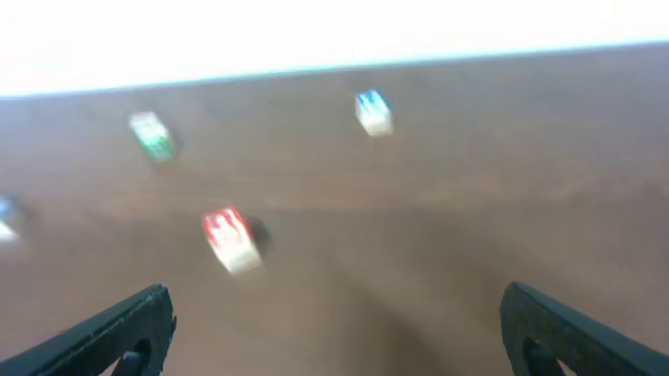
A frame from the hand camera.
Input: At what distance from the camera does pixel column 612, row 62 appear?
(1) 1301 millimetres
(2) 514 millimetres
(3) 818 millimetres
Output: 2
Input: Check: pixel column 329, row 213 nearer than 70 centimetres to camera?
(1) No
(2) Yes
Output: 2
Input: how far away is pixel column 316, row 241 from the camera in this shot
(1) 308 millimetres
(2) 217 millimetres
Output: 1
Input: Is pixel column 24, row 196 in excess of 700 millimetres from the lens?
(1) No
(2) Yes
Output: 1
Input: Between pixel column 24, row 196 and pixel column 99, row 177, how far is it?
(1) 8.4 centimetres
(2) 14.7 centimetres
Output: 1
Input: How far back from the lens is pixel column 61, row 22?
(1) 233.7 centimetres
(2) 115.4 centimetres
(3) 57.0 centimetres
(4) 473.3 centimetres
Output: 3
